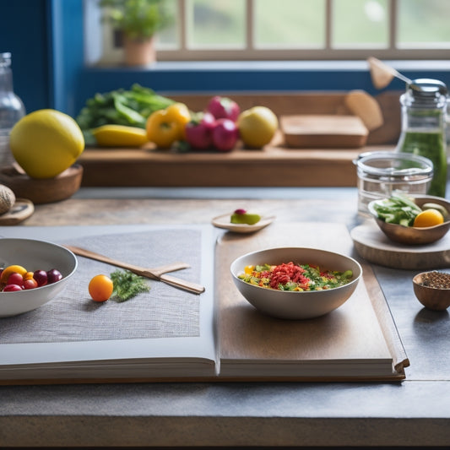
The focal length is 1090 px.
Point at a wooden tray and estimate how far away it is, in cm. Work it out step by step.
Location: (323, 131)
Endpoints: (281, 129), (368, 132)
Span in the image = √((368 − 281)² + (132 − 129)²) = 87 px
Physical span ≈ 19.2 cm
Distance from the camera = focal length × physical span / span in the image = 1090 × 19.2 / 87 = 240.6 cm
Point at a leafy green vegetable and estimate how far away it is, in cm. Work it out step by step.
Location: (120, 109)
Endpoints: (76, 121), (174, 100)
Span in the image = √((174 − 76)² + (121 − 100)²) = 100 px
Physical span ≈ 22.8 cm
Distance from the camera = focal length × physical span / span in the image = 1090 × 22.8 / 100 = 248.5 cm
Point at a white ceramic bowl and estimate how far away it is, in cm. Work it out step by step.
Location: (295, 298)
Endpoints: (235, 283), (356, 283)
Span in the image = 356 − 235 = 121 px
Physical span ≈ 15.6 cm
Distance from the camera = focal length × physical span / span in the image = 1090 × 15.6 / 121 = 140.5 cm
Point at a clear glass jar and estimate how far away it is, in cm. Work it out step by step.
Location: (425, 127)
Endpoints: (419, 79), (436, 196)
Span in the image = √((436 − 419)² + (196 − 79)²) = 118 px
Physical span ≈ 19.9 cm
Distance from the camera = focal length × physical span / span in the image = 1090 × 19.9 / 118 = 183.8 cm
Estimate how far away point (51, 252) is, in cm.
153.5
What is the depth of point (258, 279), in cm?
144.8
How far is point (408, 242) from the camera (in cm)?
163.6
